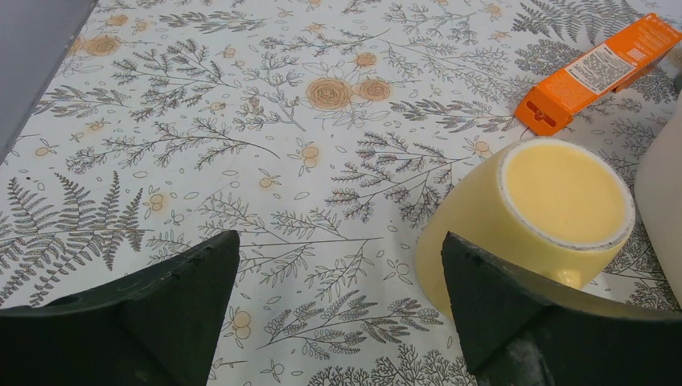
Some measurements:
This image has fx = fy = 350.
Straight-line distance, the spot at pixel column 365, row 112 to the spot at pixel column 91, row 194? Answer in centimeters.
21.8cm

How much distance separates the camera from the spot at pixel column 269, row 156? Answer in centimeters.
26.9cm

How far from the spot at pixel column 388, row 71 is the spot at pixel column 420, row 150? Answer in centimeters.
9.2cm

